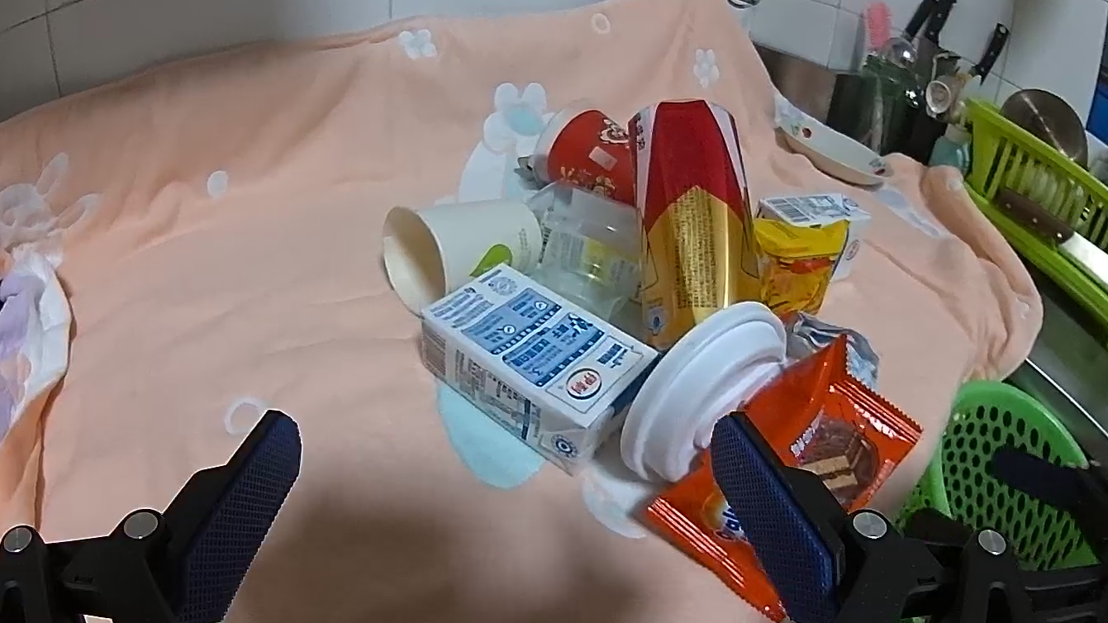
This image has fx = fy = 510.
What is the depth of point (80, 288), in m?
0.300
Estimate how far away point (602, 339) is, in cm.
25.0
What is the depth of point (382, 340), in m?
0.293
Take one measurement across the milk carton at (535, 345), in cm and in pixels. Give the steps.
Physical span ~ 7.1 cm
Opposite edges: (489, 416), (565, 301)
Apparent span = sqrt((565 - 489)**2 + (416 - 301)**2) = 138 px
